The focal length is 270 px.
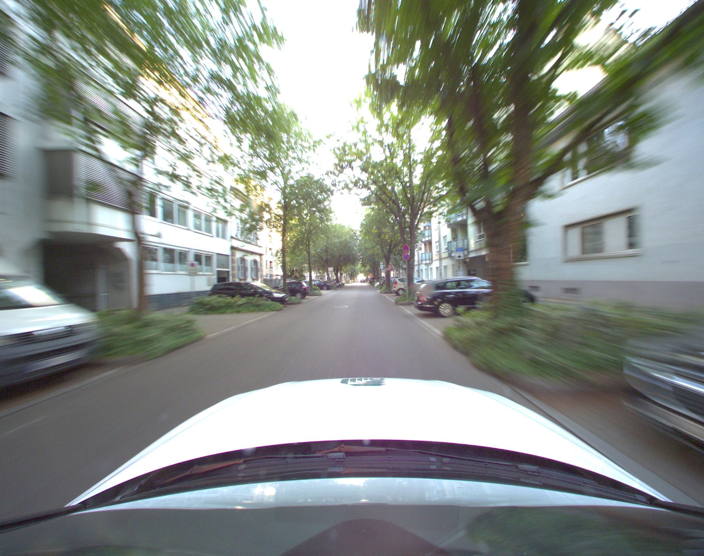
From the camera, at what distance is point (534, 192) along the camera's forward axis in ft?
17.3

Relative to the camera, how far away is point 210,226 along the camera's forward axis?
2060cm

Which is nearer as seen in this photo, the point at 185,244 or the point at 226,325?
the point at 226,325

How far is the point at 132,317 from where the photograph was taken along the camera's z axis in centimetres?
745

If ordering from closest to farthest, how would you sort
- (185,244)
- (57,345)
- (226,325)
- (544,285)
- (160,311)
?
(57,345) < (160,311) < (226,325) < (544,285) < (185,244)

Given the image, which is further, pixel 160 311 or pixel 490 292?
pixel 160 311

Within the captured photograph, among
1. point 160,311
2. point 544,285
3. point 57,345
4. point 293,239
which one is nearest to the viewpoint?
point 57,345

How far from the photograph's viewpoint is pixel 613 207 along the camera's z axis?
29.6 ft

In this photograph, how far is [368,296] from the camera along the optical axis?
70.6 feet

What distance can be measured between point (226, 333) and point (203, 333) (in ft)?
1.98

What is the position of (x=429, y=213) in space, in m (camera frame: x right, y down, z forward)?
(4.78, -3.93, 16.44)

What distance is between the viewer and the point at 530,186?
4456 millimetres

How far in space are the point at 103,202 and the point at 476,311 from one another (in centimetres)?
1378

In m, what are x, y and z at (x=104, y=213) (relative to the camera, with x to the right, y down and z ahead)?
(-9.74, -2.49, 10.85)

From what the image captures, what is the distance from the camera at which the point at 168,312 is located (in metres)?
7.71

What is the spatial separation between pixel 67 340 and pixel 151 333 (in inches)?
67.2

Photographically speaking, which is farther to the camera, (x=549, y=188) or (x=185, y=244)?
(x=185, y=244)

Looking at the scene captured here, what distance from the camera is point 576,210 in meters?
10.6

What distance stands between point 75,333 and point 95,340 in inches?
15.1

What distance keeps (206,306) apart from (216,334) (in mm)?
6551

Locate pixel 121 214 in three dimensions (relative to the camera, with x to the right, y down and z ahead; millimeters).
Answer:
(-9703, -2625, 11605)

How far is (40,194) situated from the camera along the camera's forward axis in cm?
976

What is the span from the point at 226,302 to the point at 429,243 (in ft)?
88.8
